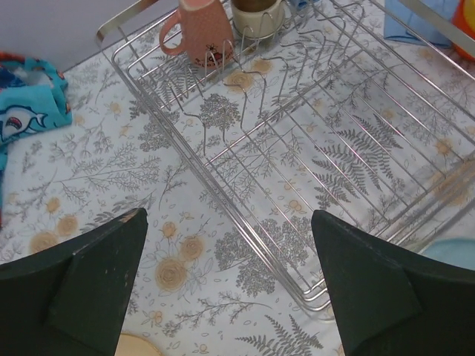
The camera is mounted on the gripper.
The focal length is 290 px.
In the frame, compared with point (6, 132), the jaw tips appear lower.
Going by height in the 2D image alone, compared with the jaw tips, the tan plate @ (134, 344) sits lower.
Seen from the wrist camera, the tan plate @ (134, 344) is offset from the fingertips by 107 millimeters to the left.
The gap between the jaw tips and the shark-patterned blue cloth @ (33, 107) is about 396 millimeters.
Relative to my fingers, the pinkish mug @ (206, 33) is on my left.
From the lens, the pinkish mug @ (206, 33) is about 353 millimeters away.
